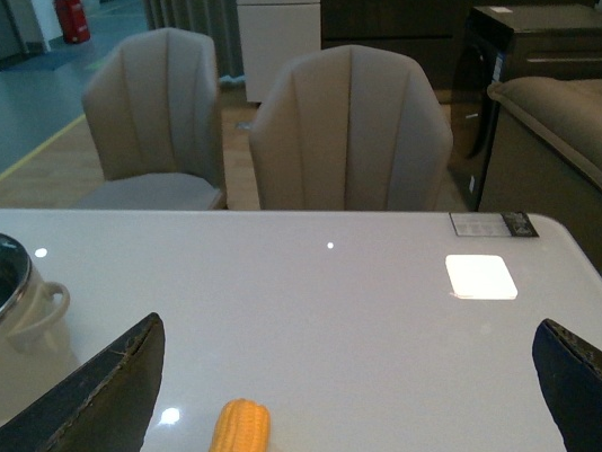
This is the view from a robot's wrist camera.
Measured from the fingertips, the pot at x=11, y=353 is 416 mm away.
